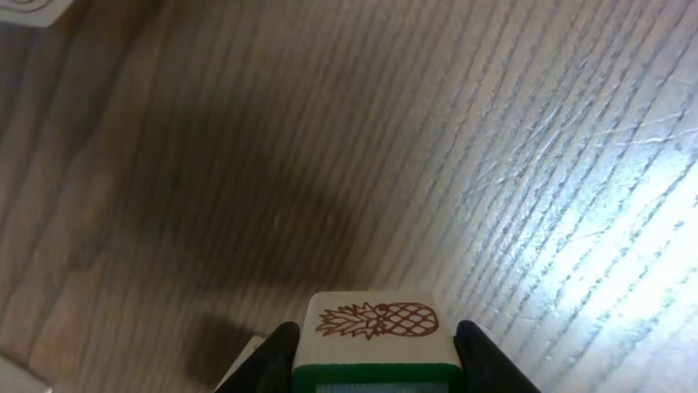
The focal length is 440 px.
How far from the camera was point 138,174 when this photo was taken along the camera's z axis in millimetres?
148

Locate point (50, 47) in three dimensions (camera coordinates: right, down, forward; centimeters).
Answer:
(-9.5, -4.7, 14.3)

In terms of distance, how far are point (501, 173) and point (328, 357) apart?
79mm

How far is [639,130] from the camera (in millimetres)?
118

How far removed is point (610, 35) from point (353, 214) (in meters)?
0.089

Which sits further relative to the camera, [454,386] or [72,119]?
[72,119]

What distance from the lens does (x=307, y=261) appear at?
0.474 feet

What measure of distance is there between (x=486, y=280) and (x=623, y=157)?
0.054 metres

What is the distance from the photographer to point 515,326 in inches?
5.41

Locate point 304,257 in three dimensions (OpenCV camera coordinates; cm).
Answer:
(-1.4, 2.0, 14.4)

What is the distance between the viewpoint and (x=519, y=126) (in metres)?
0.124

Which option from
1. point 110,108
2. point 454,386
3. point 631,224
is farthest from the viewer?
point 110,108

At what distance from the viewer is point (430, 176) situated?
13.1 centimetres

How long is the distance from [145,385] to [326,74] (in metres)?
0.132

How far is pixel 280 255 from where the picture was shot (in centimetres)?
14.6

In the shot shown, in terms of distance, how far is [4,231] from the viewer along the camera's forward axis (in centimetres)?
16.2

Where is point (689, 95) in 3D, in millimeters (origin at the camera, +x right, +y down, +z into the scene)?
(94, -28, 114)

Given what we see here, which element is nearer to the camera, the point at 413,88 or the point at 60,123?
the point at 413,88

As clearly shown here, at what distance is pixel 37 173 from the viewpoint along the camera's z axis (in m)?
0.154

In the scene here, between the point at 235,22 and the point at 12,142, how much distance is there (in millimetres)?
90

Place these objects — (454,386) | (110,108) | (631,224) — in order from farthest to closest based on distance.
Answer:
(110,108), (631,224), (454,386)

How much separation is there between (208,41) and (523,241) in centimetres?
11.3

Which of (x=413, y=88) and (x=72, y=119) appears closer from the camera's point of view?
(x=413, y=88)
